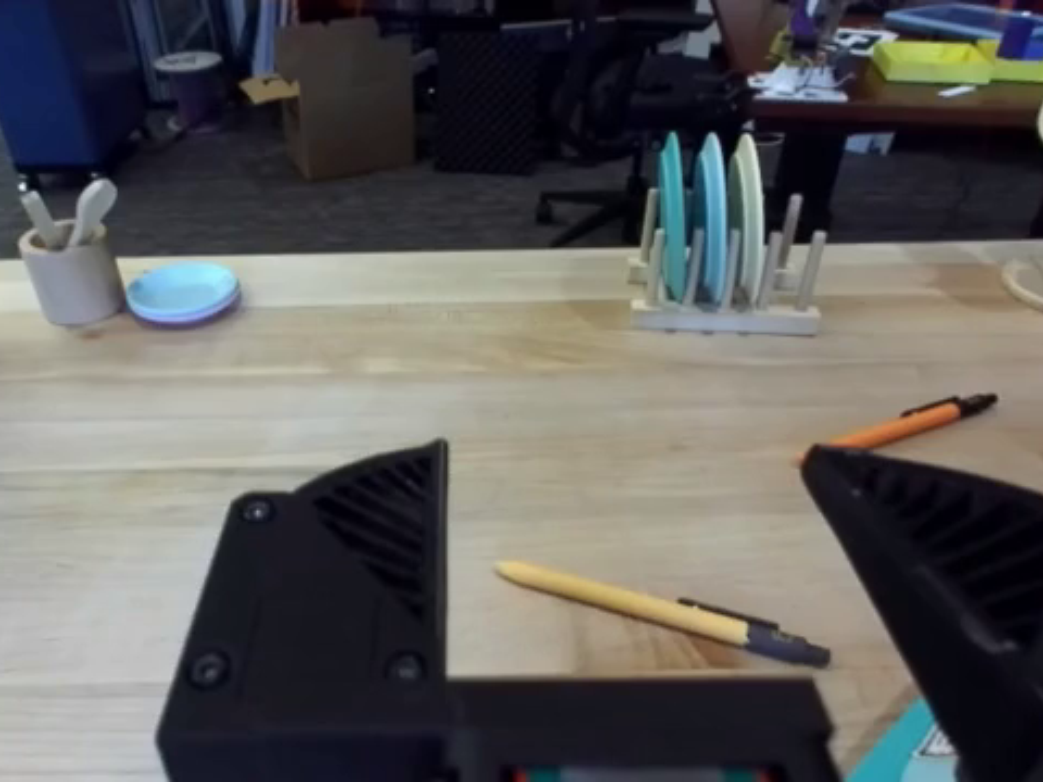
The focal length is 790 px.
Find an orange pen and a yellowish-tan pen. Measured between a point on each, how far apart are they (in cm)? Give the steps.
Orange pen: pixel (911, 420), depth ≈ 45.7 cm
Yellowish-tan pen: pixel (661, 613), depth ≈ 35.1 cm
Difference in the image plane ≈ 19.1 cm
Depth difference = 45.7 - 35.1 = 10.6 cm
Straight-line distance = √(difference in the image plane² + depth difference²) = √(19.1² + 10.6²) = 21.8 cm
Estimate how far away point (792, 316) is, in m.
0.54
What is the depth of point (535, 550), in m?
0.39
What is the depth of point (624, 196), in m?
2.65
